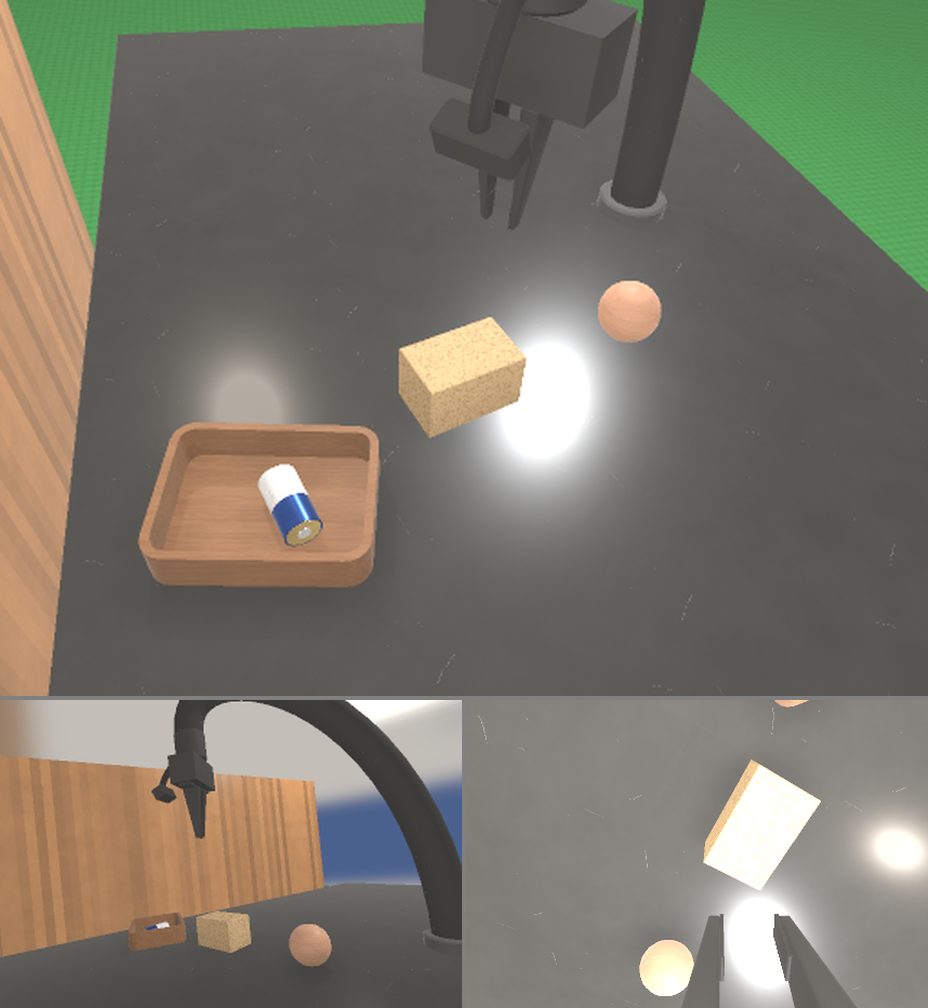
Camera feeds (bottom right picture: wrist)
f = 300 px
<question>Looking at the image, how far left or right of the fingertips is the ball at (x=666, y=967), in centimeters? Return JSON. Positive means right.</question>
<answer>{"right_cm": -7.1}</answer>
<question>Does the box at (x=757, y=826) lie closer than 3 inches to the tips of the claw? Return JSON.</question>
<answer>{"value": false}</answer>
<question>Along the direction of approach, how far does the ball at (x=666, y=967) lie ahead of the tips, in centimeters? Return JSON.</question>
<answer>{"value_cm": 17.8}</answer>
